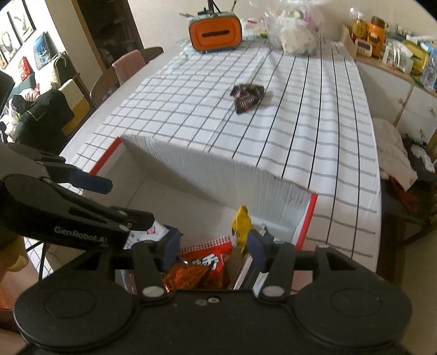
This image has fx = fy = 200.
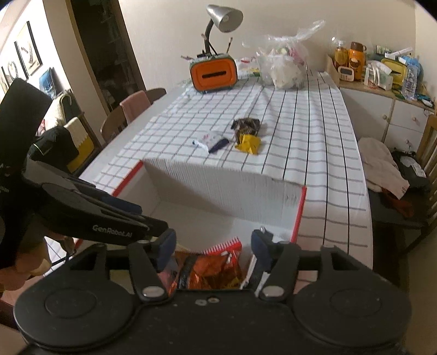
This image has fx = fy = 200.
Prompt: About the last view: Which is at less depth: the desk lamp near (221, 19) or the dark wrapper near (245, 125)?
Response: the dark wrapper

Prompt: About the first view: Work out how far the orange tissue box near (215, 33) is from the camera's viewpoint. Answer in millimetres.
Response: 583 mm

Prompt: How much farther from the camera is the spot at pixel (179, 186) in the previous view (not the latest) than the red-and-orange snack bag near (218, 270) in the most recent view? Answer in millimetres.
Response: 88 mm

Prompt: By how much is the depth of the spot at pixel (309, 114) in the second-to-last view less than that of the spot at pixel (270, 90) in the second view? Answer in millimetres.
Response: 340 mm

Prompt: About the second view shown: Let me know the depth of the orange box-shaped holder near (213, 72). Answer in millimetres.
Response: 739 mm

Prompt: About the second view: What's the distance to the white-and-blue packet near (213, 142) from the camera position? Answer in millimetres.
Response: 513 mm

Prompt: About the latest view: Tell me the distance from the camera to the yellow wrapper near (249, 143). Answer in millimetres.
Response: 473 mm

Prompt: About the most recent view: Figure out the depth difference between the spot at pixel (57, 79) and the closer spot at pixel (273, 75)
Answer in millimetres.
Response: 808 mm

